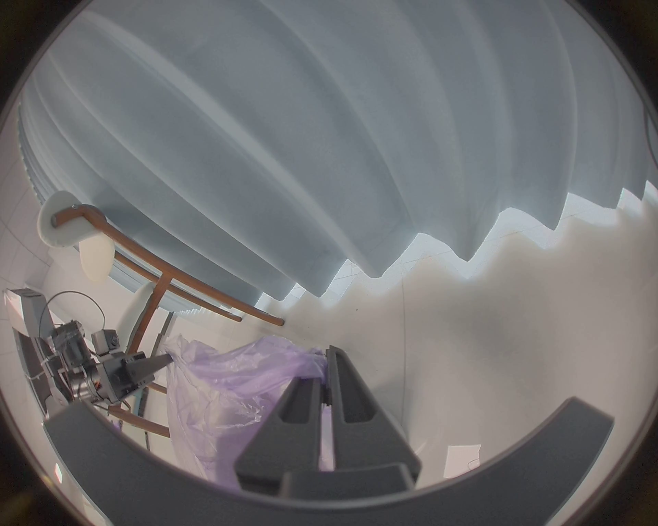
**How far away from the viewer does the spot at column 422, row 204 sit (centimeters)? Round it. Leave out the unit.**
29

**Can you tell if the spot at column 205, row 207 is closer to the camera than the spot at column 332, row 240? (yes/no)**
yes

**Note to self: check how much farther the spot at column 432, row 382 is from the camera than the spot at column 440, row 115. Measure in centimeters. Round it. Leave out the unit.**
12

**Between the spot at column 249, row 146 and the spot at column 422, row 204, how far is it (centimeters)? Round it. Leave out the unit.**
29

